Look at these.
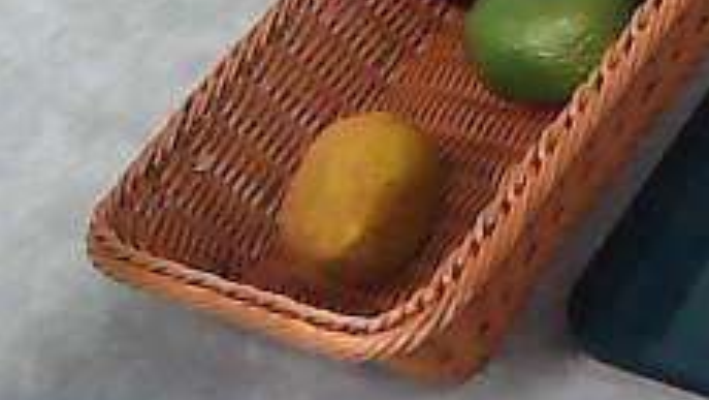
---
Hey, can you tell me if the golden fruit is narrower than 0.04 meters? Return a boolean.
false
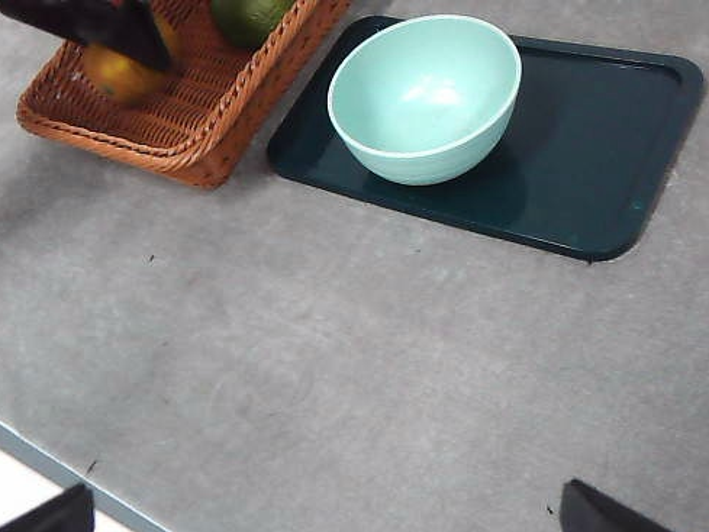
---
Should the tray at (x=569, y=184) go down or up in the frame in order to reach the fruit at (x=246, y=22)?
up
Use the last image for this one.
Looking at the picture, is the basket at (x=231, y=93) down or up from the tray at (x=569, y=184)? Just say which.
up
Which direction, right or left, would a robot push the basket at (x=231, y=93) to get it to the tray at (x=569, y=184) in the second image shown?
right
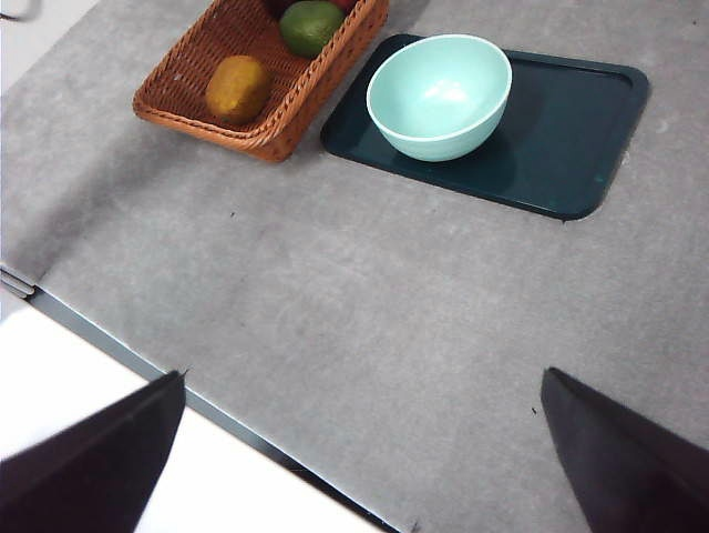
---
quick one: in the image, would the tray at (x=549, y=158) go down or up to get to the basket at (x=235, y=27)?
up
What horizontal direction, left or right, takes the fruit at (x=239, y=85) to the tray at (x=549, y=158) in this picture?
right
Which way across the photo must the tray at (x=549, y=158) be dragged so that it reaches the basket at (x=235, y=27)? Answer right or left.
left
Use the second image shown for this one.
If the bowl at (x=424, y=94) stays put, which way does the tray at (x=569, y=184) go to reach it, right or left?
left
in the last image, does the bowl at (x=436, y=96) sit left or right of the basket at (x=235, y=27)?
right
